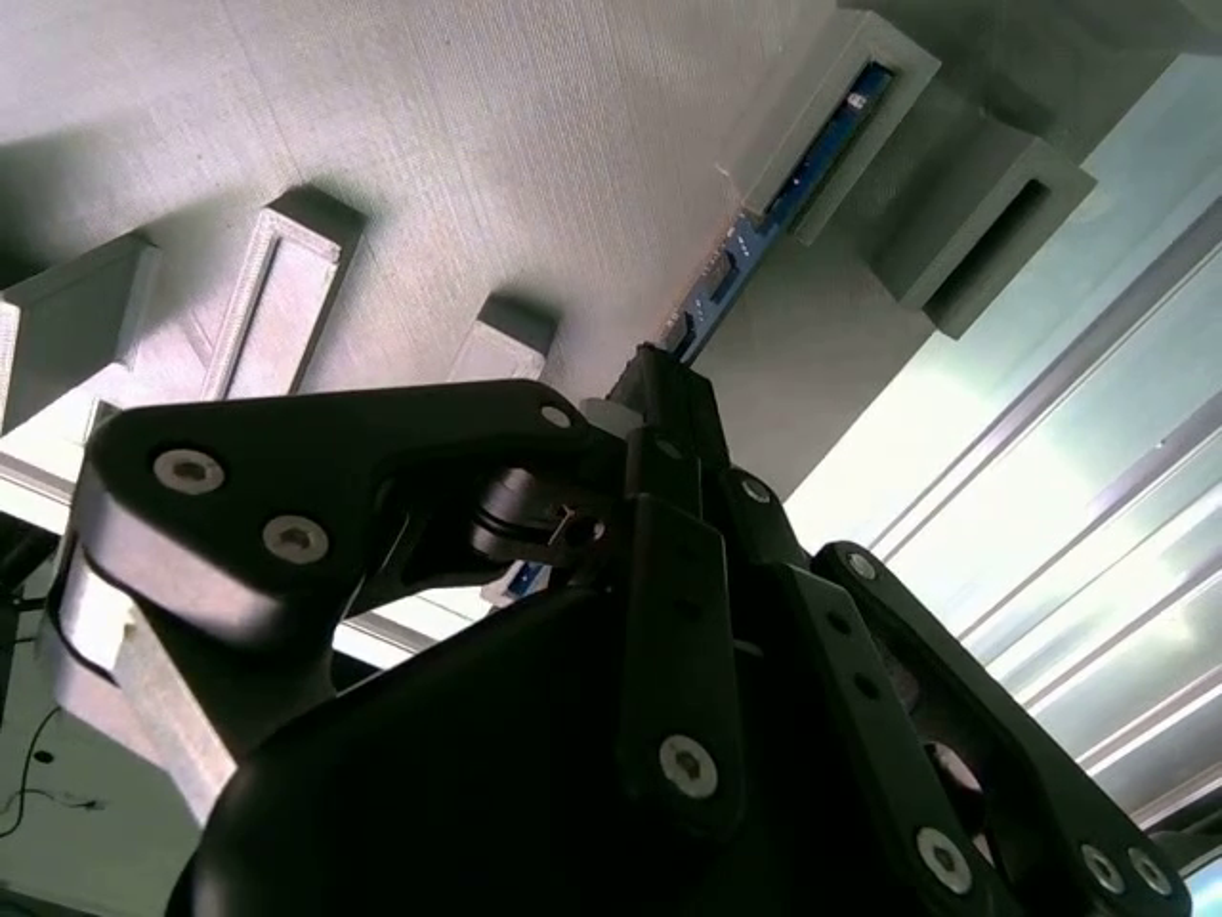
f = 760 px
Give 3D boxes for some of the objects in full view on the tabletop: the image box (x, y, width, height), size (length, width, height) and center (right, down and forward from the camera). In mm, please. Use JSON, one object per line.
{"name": "gray plastic slot holder", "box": [722, 10, 217, 235], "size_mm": [34, 17, 27], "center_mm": [37, -61, 136]}
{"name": "gray plastic slot holder", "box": [871, 118, 223, 220], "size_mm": [34, 16, 27], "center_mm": [68, -46, 145]}

